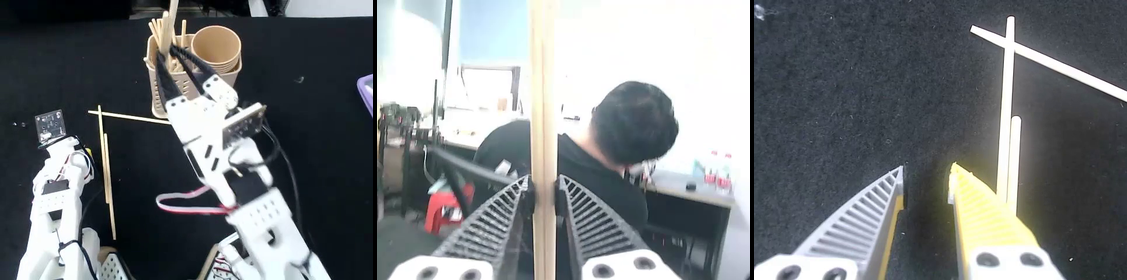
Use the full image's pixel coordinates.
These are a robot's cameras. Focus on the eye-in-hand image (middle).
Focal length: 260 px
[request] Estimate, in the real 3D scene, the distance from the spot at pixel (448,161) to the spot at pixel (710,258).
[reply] 122 cm
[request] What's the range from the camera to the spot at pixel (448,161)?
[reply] 68 cm
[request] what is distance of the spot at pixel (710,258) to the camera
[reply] 122 cm
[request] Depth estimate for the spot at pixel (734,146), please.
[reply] 127 cm
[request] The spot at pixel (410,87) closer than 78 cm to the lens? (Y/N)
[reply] N
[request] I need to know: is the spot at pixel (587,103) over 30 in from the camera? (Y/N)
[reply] Y
